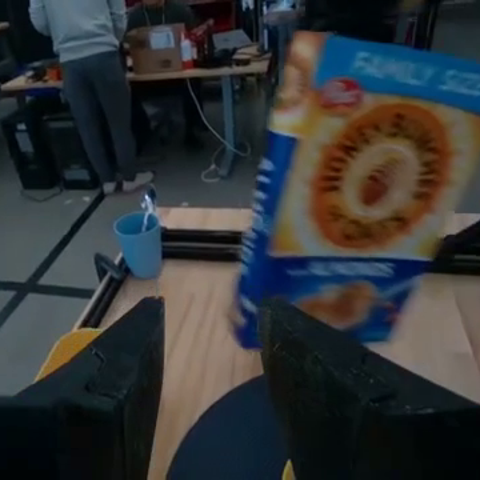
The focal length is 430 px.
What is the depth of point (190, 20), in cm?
275.6
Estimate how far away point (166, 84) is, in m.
3.085
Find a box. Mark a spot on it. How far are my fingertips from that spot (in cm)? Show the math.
Where the fingertips would meet: at (220, 319), depth ~ 11.0 cm
Box: at (152, 40), depth ~ 261.1 cm
Forward = object depth - fingertip depth = 261.1 - 11.0 = 250.1 cm
Right of the fingertips ~ -17.8 cm
Down from the fingertips ~ -125.5 cm
Distance = sqrt(forward**2 + right**2 + down**2) = sqrt(250.1**2 + (-17.8)**2 + (-125.5)**2) = 280.4 cm
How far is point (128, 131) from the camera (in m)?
2.734
